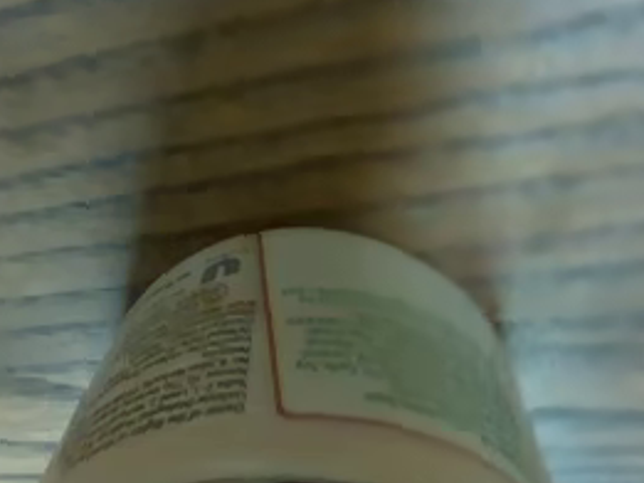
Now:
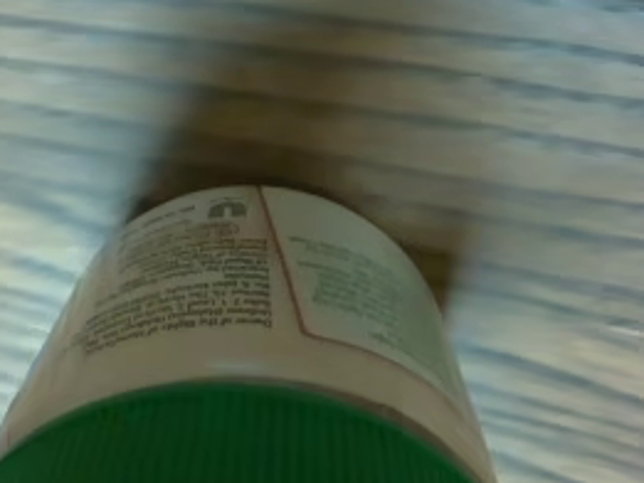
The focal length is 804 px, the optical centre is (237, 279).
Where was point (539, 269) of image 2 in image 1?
[564, 316]
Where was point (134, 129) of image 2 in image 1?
[111, 293]
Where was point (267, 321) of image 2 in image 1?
moved
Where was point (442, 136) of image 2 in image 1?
[415, 214]
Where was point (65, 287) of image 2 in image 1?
hidden
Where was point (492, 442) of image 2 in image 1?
out of view
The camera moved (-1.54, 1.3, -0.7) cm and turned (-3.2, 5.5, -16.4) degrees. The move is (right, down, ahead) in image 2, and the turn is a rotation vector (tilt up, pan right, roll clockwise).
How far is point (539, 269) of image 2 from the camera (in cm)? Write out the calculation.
Match in image 1: (564, 316)
Lens distortion: small
Corrected for the turn = (564, 316) rotated by (3.2, -5.5, 16.4) degrees = (461, 348)
Shift in y = 348 - 269 = 79 px
Pixels from centre = 348 - 279 = 69 px
Depth = (focal length × move down - pixels from centre × move ahead) / shift = (804 × 1.3 - 69 × (-0.7)) / 79 = (1045.2 - (-48.3)) / 79 = 1093.5 / 79 = 13.8 cm
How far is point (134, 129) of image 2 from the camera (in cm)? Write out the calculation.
Match in image 1: (111, 293)
Lens distortion: small
Corrected for the turn = (111, 293) rotated by (3.2, -5.5, 16.4) degrees = (39, 200)
Shift in x = 39 - 134 = -95 px
Pixels from centre = 39 - 237 = -198 px
Depth = (focal length × move right - pixels from centre × move ahead) / shift = (804 × (-1.54) - (-198) × (-0.7)) / (-95) = (-1238.16 - 138.6) / (-95) = -1376.76 / (-95) = 14.5 cm
